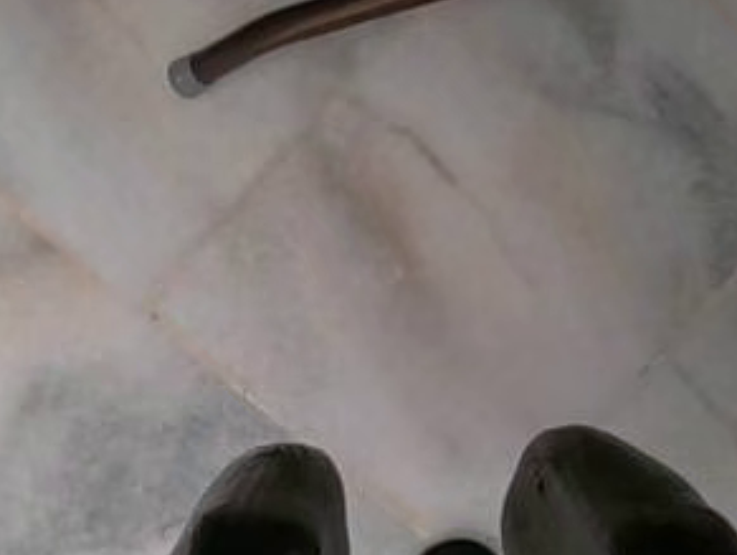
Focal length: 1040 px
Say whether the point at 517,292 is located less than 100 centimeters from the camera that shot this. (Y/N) Y.
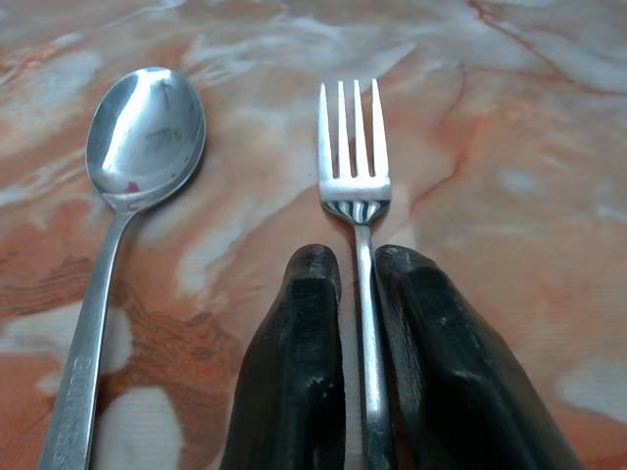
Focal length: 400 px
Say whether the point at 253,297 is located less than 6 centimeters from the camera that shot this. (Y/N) N.
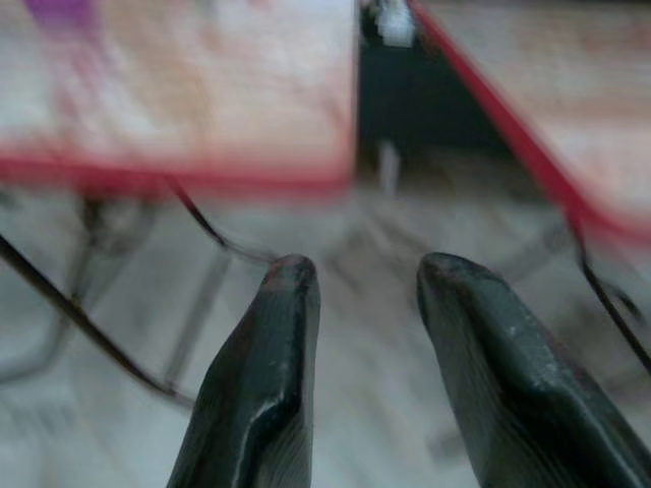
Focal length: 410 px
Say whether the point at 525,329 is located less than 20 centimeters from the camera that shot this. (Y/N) Y.
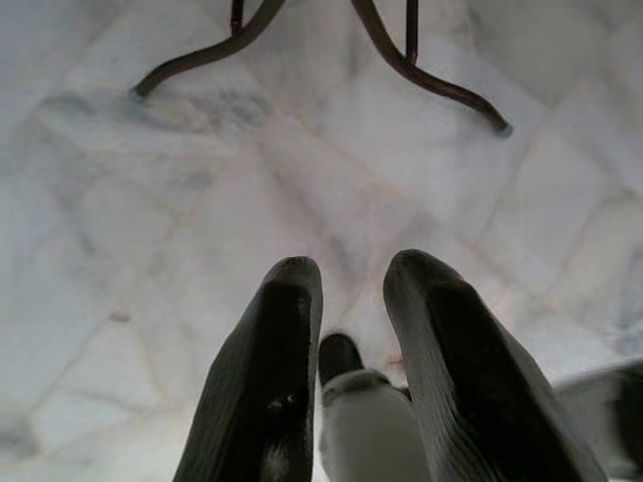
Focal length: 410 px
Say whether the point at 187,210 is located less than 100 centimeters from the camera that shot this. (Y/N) Y.
